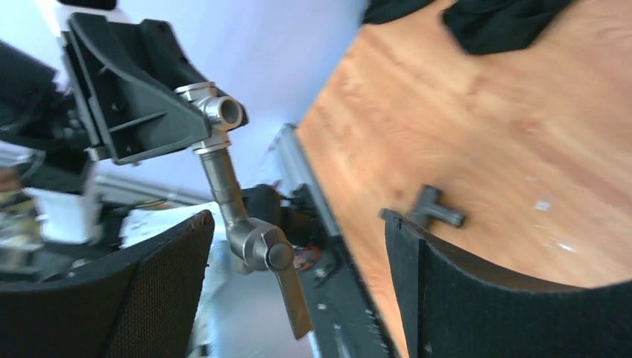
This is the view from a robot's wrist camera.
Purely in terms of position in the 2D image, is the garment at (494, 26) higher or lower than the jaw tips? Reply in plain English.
In the 2D image, the garment at (494, 26) appears higher than the jaw tips.

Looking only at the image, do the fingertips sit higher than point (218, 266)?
Yes.

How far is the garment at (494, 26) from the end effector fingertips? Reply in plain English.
About 13.6 inches straight-line.

